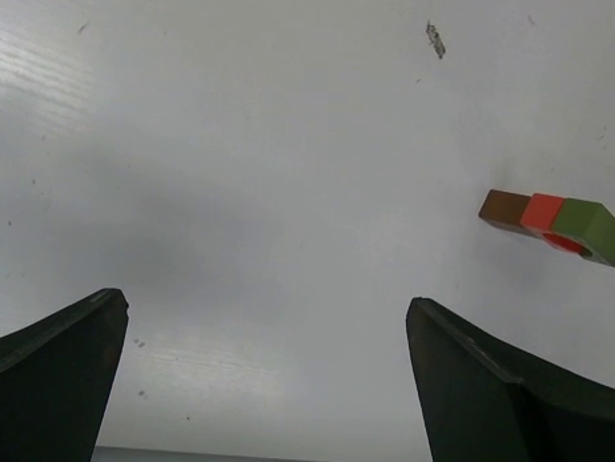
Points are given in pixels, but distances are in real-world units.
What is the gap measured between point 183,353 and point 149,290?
5.8 cm

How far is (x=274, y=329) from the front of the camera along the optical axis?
0.425 meters

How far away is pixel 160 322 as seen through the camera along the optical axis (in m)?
0.375

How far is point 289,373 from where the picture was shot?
0.442 m

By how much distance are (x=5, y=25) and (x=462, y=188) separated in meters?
0.383

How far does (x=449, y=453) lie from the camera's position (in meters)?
0.112

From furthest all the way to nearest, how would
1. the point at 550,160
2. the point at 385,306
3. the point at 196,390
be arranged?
1. the point at 550,160
2. the point at 385,306
3. the point at 196,390

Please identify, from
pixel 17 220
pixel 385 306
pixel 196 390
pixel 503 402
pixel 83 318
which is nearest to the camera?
pixel 503 402

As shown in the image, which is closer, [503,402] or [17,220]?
[503,402]

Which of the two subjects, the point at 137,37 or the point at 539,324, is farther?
the point at 539,324

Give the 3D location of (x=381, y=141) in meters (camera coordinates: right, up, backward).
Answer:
(0.061, 0.073, -0.437)

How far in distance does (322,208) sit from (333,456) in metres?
0.240

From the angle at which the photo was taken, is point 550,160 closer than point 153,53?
No

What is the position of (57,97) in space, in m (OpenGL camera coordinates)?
(-0.152, 0.081, -0.312)

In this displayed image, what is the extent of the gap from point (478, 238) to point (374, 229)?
0.422 feet

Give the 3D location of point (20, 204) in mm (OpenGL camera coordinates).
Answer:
(-177, 16, -313)

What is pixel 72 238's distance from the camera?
13.11 inches

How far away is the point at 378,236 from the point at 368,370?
129 millimetres

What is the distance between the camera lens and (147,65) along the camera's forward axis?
0.334 metres

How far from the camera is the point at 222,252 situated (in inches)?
15.26

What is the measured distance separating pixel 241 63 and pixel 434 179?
206mm

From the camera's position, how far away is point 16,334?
0.104m

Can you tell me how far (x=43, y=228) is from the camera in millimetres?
323
